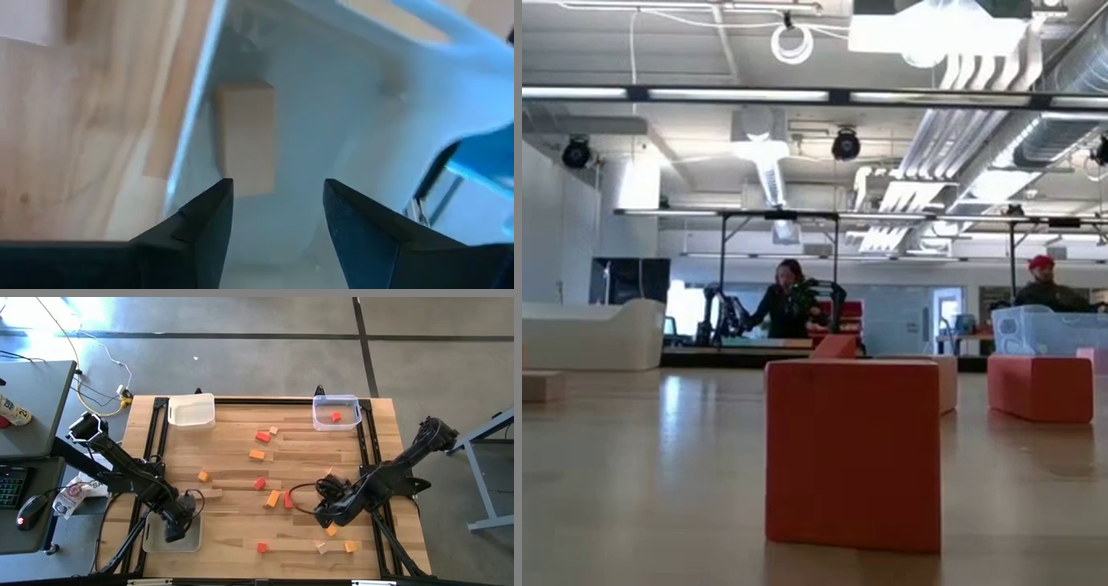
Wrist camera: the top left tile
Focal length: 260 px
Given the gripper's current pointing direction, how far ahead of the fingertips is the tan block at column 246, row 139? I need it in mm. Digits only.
41
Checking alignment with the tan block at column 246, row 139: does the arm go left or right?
left
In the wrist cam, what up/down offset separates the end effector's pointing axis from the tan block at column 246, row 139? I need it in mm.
10 up
